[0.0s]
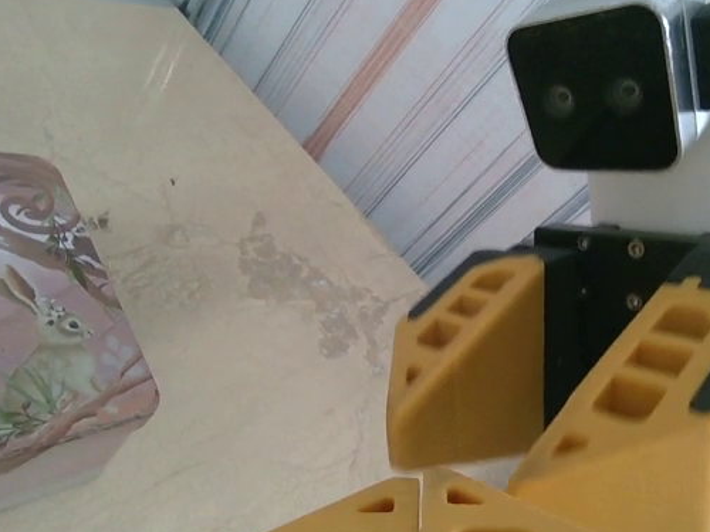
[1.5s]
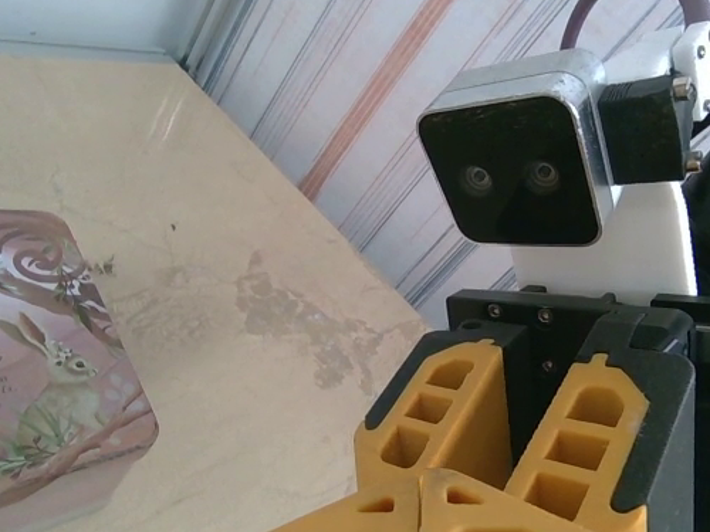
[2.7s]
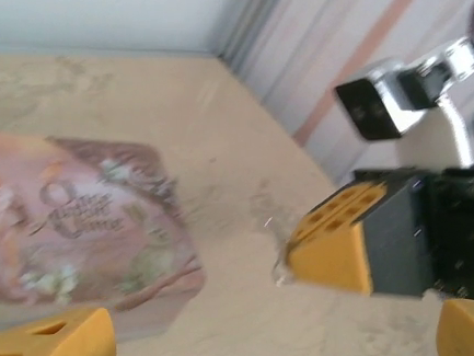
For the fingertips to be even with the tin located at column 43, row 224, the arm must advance 21.2 cm.
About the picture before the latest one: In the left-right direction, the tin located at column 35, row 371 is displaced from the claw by 20.1 cm left.
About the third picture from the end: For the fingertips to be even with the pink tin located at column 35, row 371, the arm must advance 14.3 cm.
